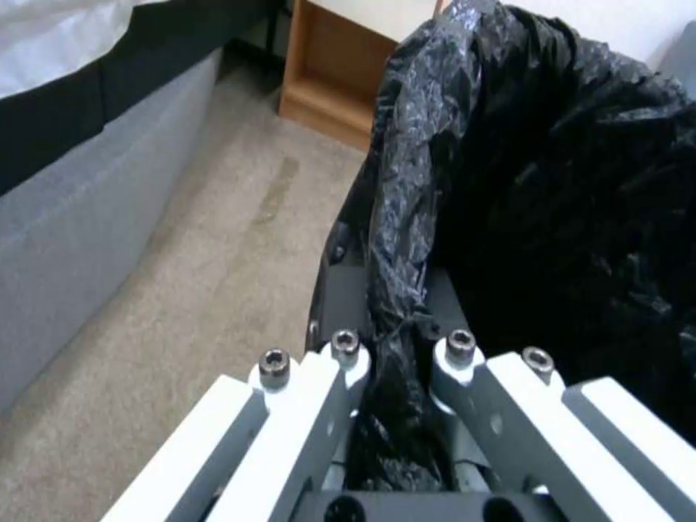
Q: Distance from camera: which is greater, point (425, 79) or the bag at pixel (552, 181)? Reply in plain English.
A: Between point (425, 79) and the bag at pixel (552, 181), the one lying at greater depth is the bag at pixel (552, 181).
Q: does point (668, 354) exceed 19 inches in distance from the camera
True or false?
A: False.
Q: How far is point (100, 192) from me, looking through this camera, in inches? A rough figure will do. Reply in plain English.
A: The depth of point (100, 192) is 18 inches.
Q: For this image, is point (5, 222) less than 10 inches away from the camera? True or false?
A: False.
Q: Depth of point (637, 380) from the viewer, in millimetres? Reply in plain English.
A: Point (637, 380) is at a depth of 203 millimetres.
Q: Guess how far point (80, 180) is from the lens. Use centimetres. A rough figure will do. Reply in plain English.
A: From the viewpoint of this photo, point (80, 180) is 41 centimetres away.
